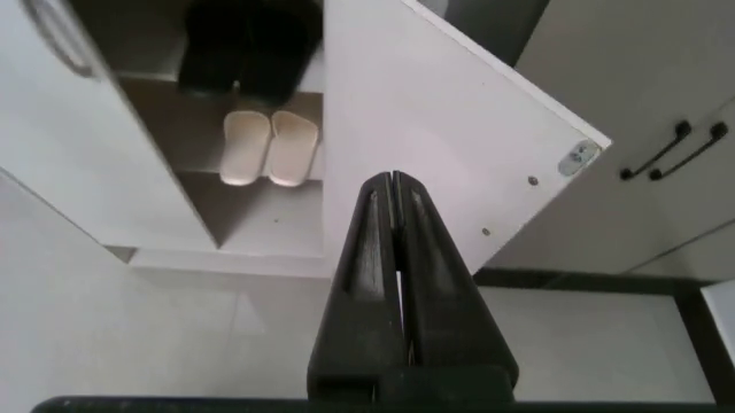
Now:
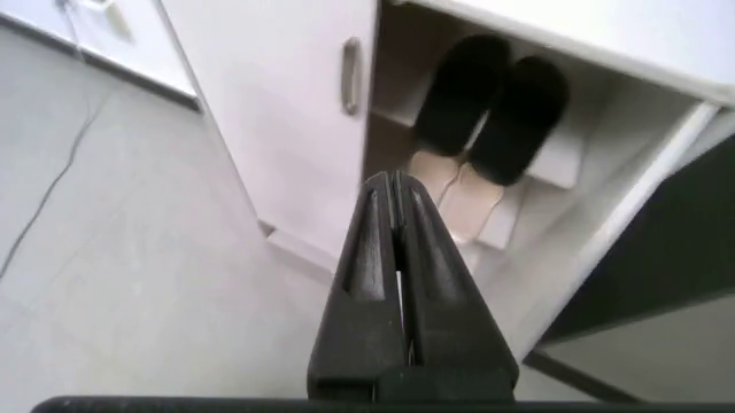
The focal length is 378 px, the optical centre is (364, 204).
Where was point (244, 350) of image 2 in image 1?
[139, 383]
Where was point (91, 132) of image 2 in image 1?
out of view
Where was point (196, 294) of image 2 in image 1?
[66, 347]
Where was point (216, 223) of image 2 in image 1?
[69, 266]
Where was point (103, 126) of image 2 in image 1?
out of view
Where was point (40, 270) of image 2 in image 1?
out of view
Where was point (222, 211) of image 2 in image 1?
[73, 253]
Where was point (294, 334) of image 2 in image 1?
[190, 345]
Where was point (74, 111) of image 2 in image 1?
out of view
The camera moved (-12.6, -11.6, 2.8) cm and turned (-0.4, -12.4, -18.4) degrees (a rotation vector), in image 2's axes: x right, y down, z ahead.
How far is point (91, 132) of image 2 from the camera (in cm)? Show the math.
In image 1: out of view, so can't triangulate
Depth by eye ≈ 126.4 cm
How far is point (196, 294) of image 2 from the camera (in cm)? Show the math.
In image 1: (66, 347)
Lens distortion: small
Corrected for the turn = (66, 347) rotated by (0.4, 12.4, 18.4) degrees = (156, 249)
Shift in y = 249 - 294 = -45 px
Pixels from centre = 249 - 204 = 45 px
Depth = (focal length · move down - pixels from centre · move ahead) / shift = (378 · (-11.6) - 45 · 2.8) / (-45) = (-4384.8 - 126) / (-45) = -4510.8 / (-45) = 100.2 cm
